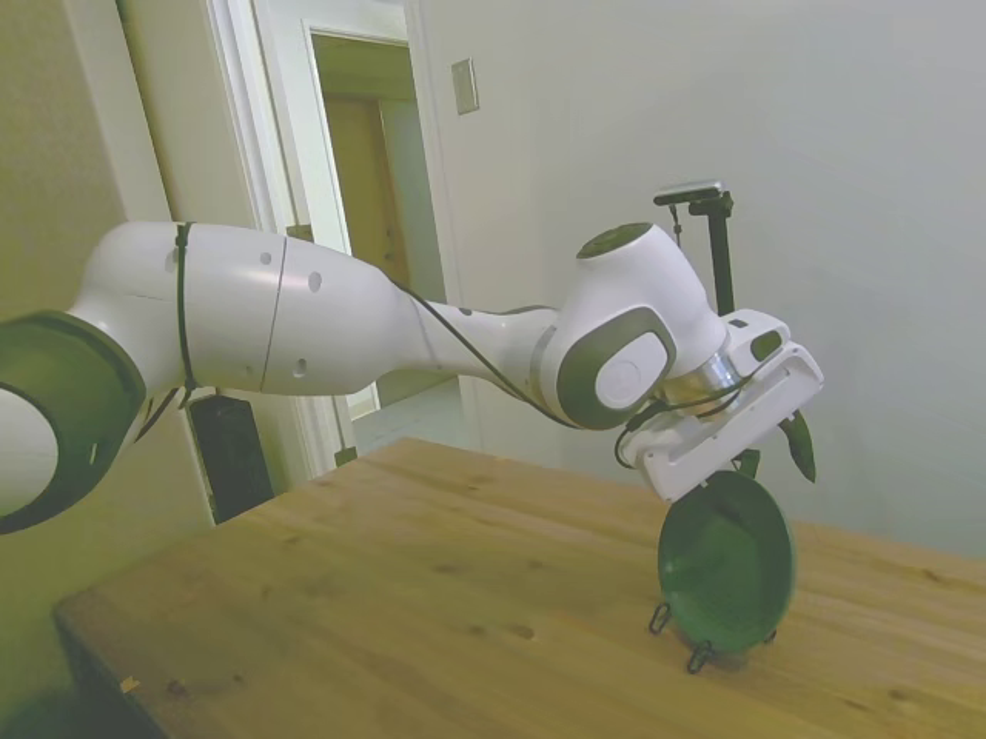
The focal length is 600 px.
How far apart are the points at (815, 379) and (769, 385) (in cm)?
4.7
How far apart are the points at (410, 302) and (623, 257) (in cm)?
17.9
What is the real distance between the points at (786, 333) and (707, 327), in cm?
8.1
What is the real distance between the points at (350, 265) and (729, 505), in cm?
44.2
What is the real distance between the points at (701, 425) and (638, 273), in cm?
17.5
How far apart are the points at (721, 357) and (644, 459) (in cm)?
11.8
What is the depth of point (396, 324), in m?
0.45
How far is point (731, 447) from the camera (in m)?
0.58
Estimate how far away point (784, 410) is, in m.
0.58
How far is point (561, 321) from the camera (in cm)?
50.6
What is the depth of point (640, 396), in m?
0.48
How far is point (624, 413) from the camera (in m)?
0.49
